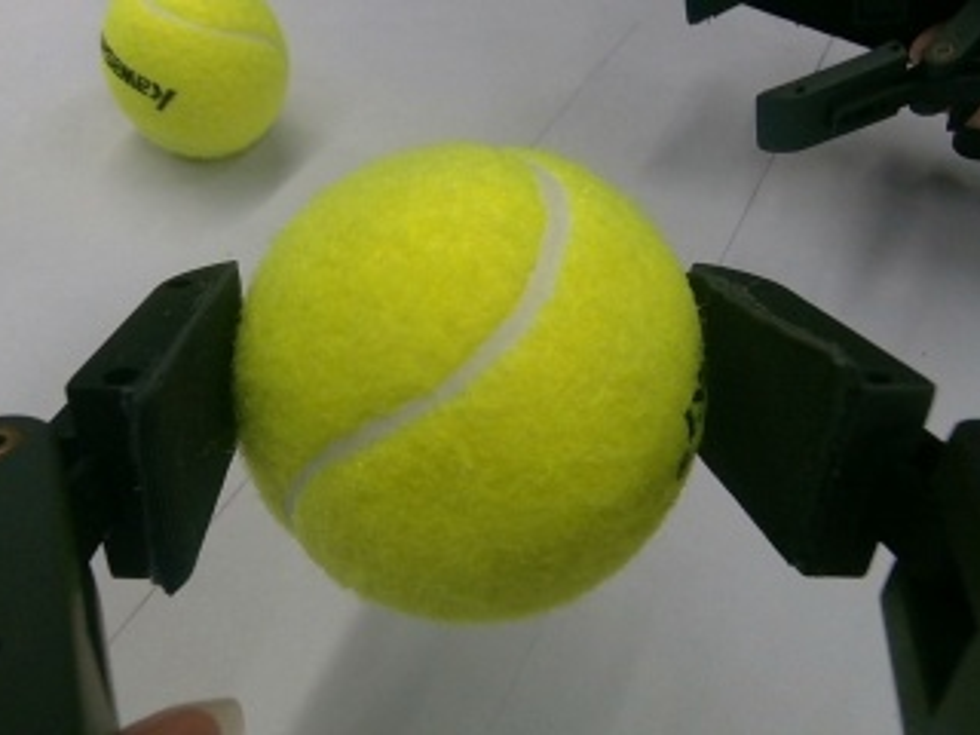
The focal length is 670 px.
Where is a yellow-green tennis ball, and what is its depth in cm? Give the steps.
Pixel: (197, 53)
Opposite edges: (108, 79), (286, 79)
Apparent size = 286 - 108 = 178 px
Real size: about 6.1 cm
Depth = focal length * real size / apparent size = 670 * 6.1 / 178 = 23.0 cm
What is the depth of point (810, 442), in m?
0.08
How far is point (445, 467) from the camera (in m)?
0.08
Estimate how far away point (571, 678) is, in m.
0.17
